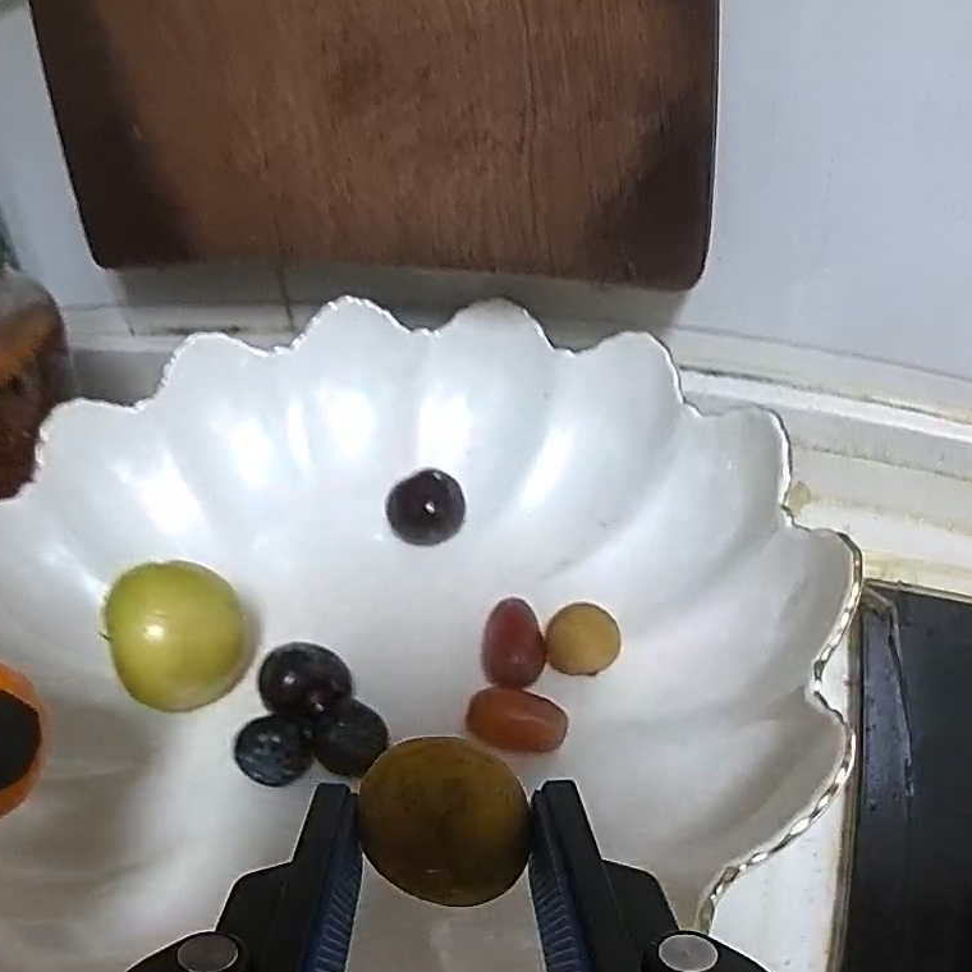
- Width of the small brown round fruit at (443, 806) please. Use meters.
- 0.025 m
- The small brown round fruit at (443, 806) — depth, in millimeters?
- 109 mm
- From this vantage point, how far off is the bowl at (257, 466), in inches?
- 12.1 in
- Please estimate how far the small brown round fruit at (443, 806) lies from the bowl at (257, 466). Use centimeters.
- 22.7 cm
